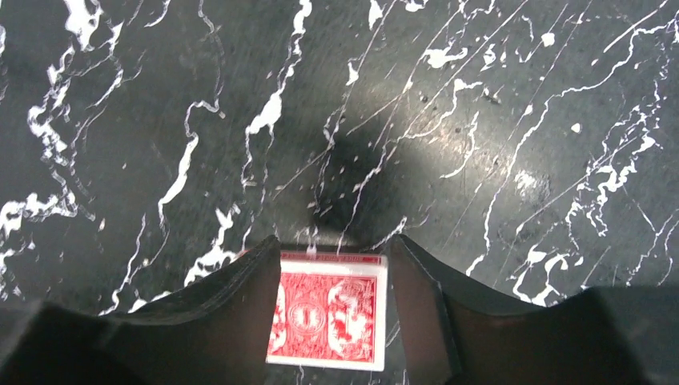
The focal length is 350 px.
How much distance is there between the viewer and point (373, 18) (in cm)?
18.5

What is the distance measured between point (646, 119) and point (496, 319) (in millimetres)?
199

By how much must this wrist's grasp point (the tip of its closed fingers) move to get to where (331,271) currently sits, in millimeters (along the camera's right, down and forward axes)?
(-3, 23, 46)

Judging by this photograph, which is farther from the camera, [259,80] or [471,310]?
[259,80]

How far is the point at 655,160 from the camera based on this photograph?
183 mm

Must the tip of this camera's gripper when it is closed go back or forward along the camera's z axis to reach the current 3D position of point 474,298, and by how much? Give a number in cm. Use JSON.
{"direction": "back", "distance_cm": 7.4}

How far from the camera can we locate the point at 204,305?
0.244ft

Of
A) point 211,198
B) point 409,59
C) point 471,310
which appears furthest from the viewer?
point 211,198

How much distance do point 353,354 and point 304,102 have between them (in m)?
0.15

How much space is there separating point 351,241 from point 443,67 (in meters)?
0.11

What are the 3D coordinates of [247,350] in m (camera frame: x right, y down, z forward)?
(-0.025, 0.041, 0.092)

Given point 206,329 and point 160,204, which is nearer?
point 206,329

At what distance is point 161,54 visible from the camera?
20.0cm

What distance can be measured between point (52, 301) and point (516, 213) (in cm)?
31.2

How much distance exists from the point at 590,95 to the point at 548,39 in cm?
3.7

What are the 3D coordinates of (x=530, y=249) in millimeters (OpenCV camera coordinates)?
(110, 31, 199)

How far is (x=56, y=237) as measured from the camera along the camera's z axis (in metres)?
0.23

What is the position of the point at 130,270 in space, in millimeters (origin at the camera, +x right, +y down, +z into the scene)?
(-140, 50, 229)

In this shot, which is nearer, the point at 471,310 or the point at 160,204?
the point at 471,310

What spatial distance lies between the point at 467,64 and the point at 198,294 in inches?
6.74

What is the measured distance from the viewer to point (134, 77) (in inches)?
8.05

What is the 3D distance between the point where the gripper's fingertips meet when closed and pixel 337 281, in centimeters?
5.4

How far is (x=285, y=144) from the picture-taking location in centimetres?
20.2

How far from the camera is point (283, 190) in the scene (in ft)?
0.68

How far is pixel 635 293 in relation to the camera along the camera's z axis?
0.112ft

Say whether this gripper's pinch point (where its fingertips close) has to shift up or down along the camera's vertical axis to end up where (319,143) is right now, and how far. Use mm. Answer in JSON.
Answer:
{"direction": "up", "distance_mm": 49}

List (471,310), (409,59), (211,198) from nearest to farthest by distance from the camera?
1. (471,310)
2. (409,59)
3. (211,198)
